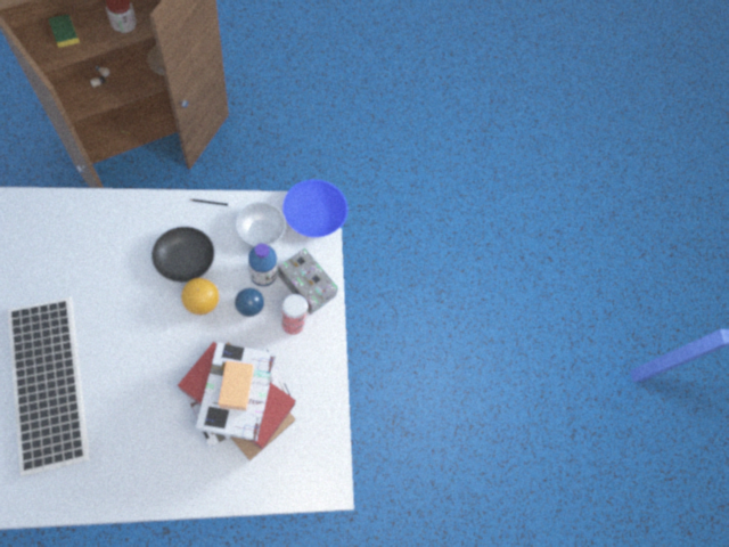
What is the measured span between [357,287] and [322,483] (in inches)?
48.48

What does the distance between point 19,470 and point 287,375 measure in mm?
557

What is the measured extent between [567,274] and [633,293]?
290 mm

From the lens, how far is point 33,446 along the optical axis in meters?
1.269

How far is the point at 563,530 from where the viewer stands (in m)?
2.250

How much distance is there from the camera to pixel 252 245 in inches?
57.85

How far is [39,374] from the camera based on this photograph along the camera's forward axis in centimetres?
132.5

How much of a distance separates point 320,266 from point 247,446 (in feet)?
1.384

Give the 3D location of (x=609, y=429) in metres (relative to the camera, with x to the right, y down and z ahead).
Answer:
(0.935, 0.592, 2.413)

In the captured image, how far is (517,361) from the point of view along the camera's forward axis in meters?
2.467

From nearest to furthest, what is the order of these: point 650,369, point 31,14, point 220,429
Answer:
point 220,429 < point 31,14 < point 650,369

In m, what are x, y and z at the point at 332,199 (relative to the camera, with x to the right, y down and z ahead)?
(-0.080, -0.182, 1.570)

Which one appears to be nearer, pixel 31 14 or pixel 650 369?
pixel 31 14

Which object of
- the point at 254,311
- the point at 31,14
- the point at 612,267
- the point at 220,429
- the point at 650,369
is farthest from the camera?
the point at 612,267

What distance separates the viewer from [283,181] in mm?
2633

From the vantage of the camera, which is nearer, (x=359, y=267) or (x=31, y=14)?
(x=31, y=14)

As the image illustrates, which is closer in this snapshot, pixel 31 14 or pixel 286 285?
pixel 286 285

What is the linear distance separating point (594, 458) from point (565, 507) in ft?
0.713

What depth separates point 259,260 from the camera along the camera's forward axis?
1.371 metres

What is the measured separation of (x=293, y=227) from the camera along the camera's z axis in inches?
59.02

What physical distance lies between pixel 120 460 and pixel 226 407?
0.898ft

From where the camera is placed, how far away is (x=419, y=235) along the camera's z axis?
8.598ft

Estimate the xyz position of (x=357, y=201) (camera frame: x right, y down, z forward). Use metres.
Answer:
(-0.031, -0.302, 2.643)
